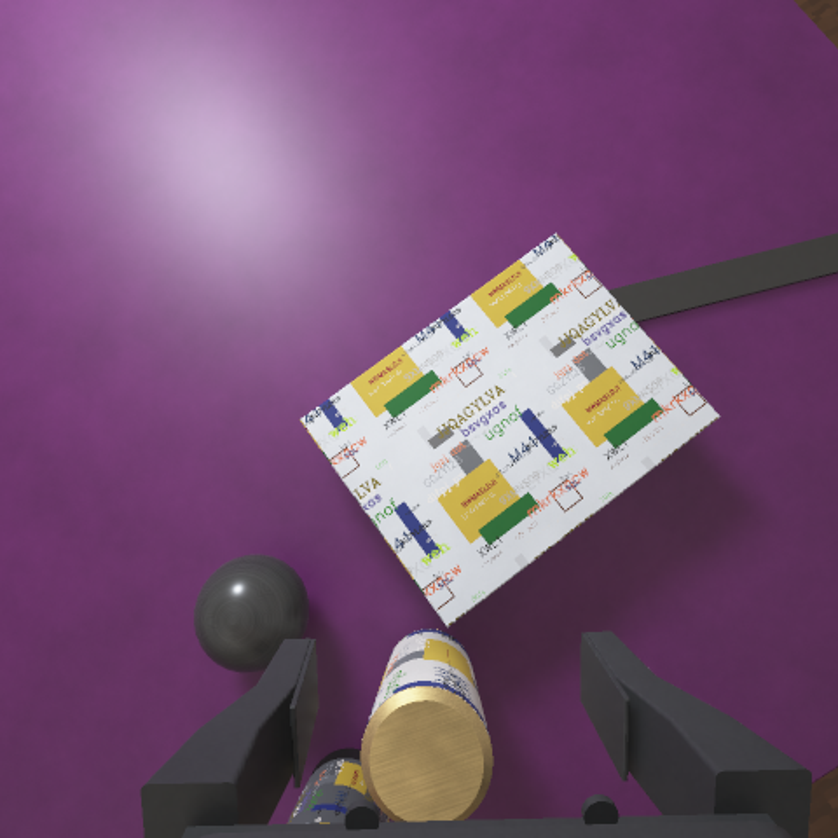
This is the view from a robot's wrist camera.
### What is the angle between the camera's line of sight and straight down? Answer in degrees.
11°.

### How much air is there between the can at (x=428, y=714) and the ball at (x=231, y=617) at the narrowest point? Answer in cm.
5.2 cm.

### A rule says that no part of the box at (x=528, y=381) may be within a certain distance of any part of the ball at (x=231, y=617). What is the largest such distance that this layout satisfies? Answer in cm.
5.7 cm.

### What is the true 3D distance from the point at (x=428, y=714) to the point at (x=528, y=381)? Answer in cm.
18.6 cm.

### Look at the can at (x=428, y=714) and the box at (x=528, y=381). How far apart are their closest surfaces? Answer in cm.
1.1 cm.

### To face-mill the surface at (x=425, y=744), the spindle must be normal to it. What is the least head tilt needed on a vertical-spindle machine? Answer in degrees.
0°.

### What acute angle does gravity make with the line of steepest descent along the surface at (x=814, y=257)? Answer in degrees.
90°.

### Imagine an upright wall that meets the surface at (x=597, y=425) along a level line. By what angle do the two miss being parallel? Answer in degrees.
90°.

